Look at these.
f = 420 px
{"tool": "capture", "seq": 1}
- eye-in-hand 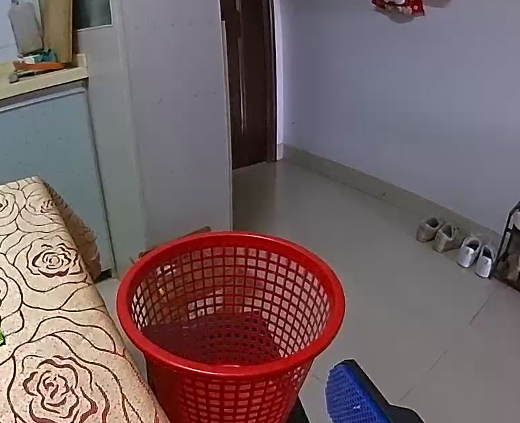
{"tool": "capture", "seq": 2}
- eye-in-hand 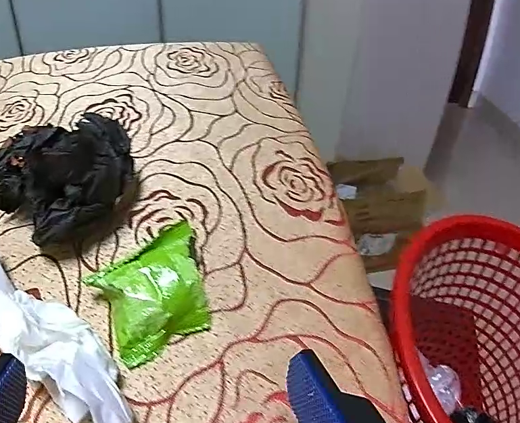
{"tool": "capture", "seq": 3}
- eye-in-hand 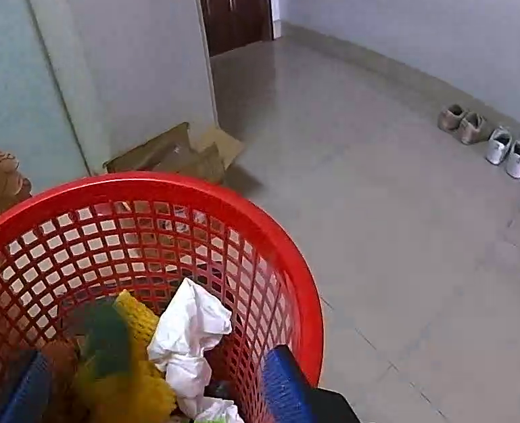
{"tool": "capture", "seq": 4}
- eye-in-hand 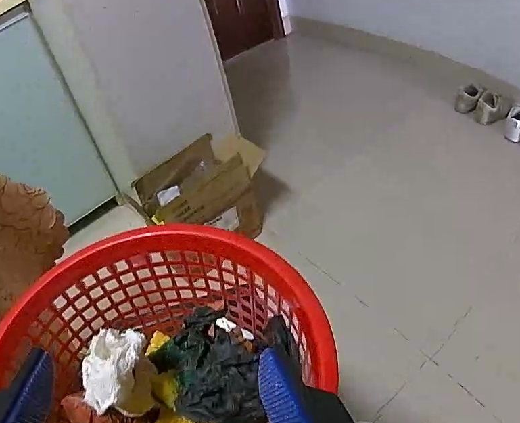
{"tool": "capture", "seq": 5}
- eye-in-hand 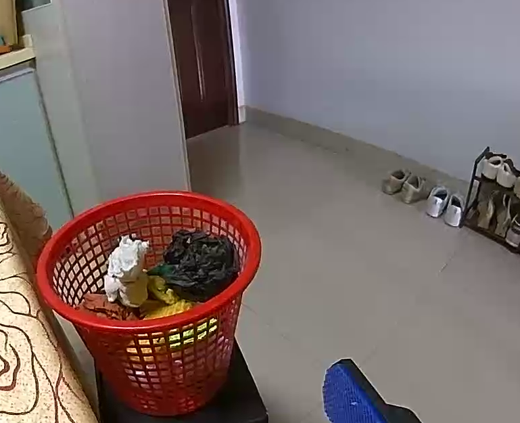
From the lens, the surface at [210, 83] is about 237.5 centimeters away.
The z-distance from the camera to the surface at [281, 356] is 107.5 centimeters.
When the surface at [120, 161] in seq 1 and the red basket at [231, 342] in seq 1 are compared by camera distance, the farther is the surface at [120, 161] in seq 1.
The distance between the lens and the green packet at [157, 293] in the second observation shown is 17.8 centimeters.
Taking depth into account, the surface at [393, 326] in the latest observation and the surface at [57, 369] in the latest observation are 109.8 centimeters apart.
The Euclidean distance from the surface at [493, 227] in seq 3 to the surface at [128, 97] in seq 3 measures 109.1 centimeters.
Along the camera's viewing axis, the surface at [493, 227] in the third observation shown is 114.0 centimeters out.
